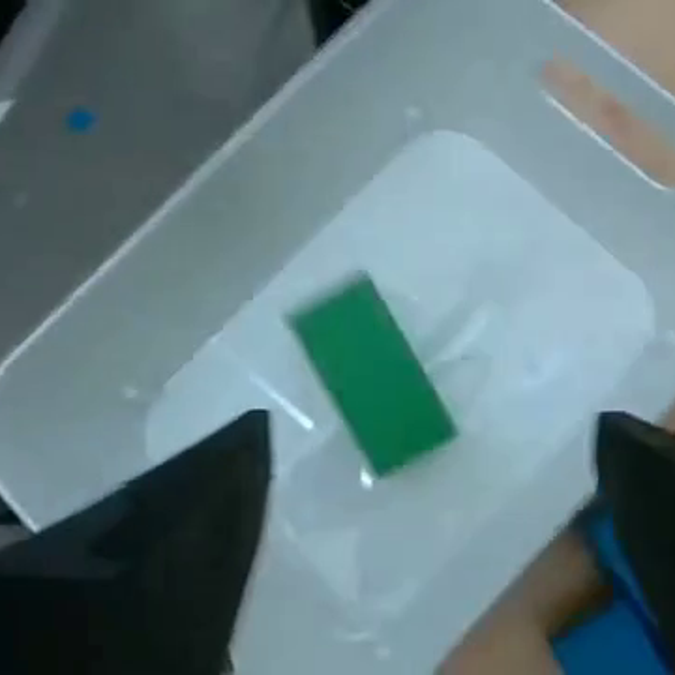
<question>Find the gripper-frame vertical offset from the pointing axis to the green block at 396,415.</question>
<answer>Down by 3.9 centimeters.</answer>
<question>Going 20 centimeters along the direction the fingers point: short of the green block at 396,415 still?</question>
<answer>No.</answer>
